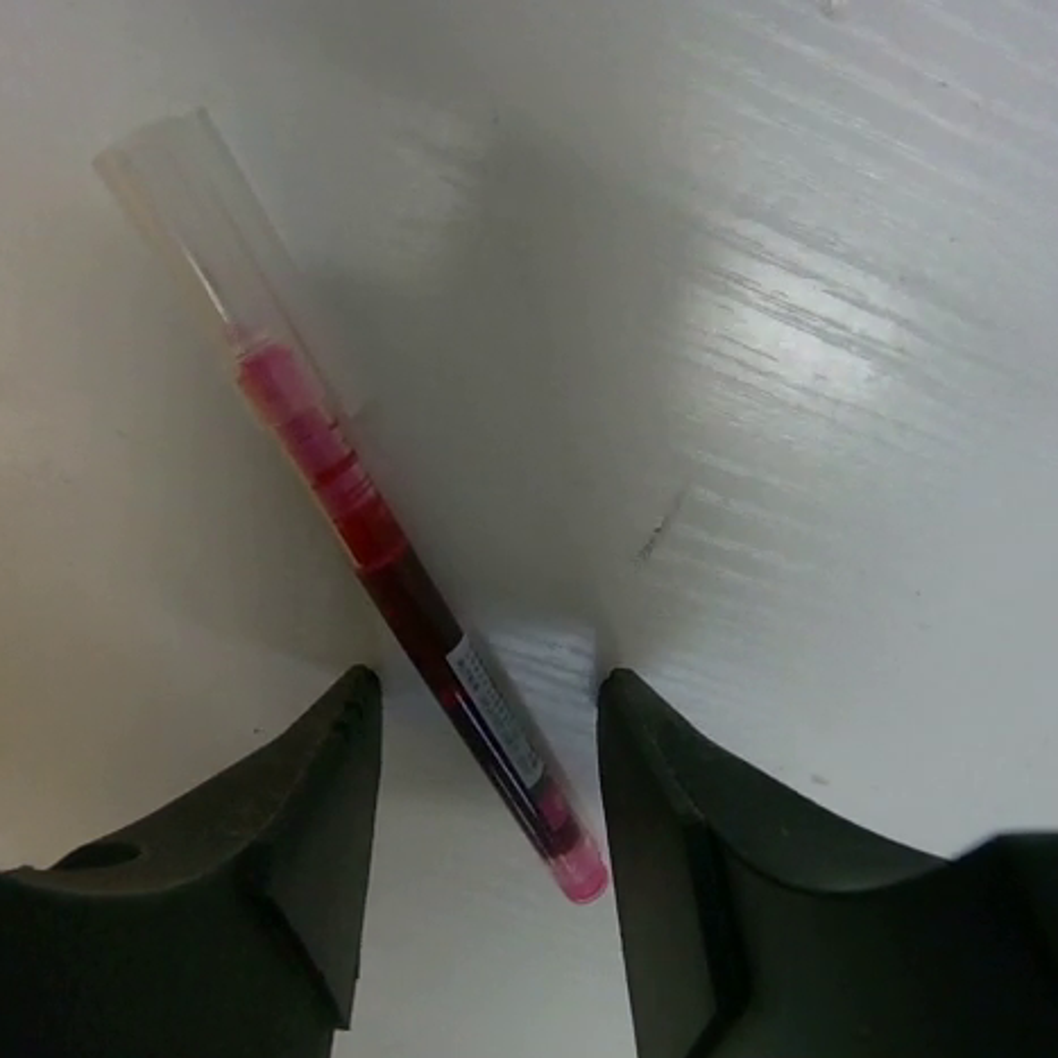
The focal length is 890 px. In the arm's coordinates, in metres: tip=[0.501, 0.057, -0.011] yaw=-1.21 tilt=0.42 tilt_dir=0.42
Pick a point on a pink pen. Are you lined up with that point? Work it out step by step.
Pink pen: pixel (175, 175)
Going straight down, the gripper lands at: (488, 689)
Gap right in the picture ≈ -0.040 m
Gap up in the picture ≈ 0.079 m
Picture right, in the arm's axes = (cos(yaw), sin(yaw)) = (cos(-1.21), sin(-1.21)) = (0.353, -0.936)
Picture up, in the arm's axes = (-sin(yaw), cos(yaw)) = (0.936, 0.353)
Move = gap right × picture right + gap up × picture up = -0.040 × (0.353, -0.936) + 0.079 × (0.936, 0.353) = (0.060, 0.065) m
New position = tip + move = (0.501, 0.057) + (0.060, 0.065) = (0.561, 0.122) m
Distance to move = √(0.060² + 0.065²) = 0.088 m
Lined up (within 0.02 m)? 0.088 ≥ 0.02, so no
